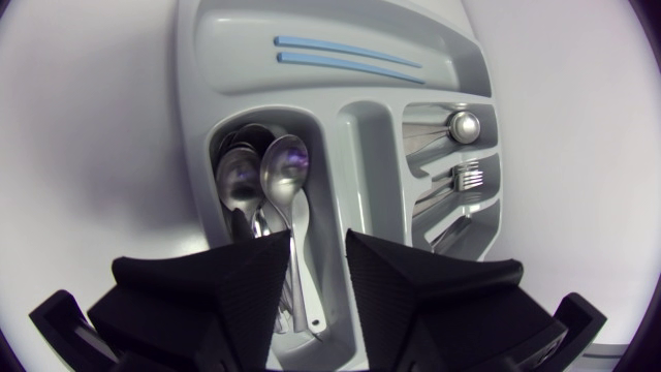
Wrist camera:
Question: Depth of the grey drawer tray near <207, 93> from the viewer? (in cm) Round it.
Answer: 9 cm

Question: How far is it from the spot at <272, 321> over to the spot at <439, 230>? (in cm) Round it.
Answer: 20 cm

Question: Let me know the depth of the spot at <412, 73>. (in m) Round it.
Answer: 0.23 m

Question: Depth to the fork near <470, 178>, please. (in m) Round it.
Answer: 0.28 m

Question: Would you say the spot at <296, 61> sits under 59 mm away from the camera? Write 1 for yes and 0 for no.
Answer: 0

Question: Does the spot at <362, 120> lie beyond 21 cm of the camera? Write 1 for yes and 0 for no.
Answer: 0

